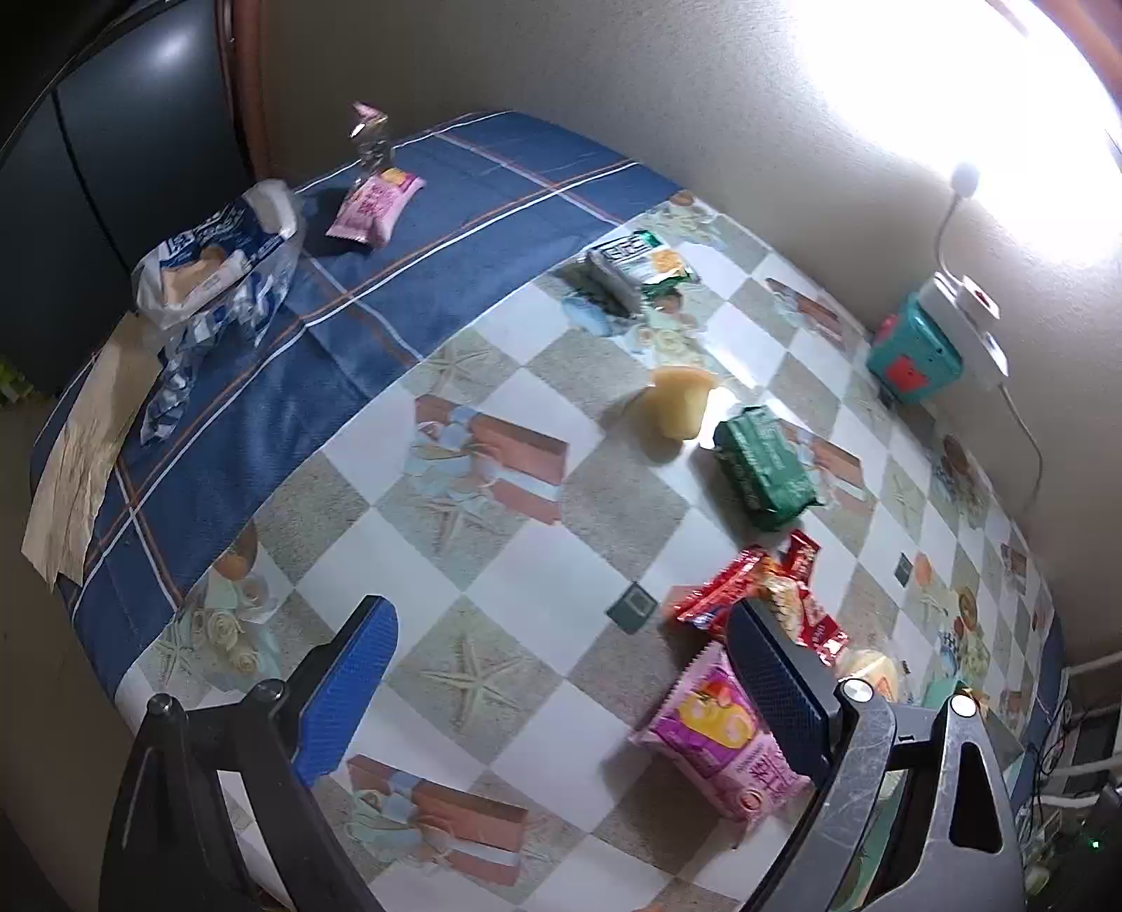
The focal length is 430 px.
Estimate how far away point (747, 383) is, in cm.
29.2
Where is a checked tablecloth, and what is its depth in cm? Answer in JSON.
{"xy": [491, 561], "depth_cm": 21.5}
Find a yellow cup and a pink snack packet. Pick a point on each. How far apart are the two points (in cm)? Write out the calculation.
Yellow cup: pixel (677, 406), depth ≈ 24.0 cm
Pink snack packet: pixel (715, 730), depth ≈ 16.9 cm
Difference across the image ≈ 16.0 cm
Depth difference = 24.0 - 16.9 = 7.1 cm
Straight-line distance = √(difference across the image² + depth difference²) = √(16.0² + 7.1²) = 17.5 cm
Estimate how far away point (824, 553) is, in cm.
25.4
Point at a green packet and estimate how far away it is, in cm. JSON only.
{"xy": [764, 466], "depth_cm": 23.8}
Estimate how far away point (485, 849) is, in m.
0.156
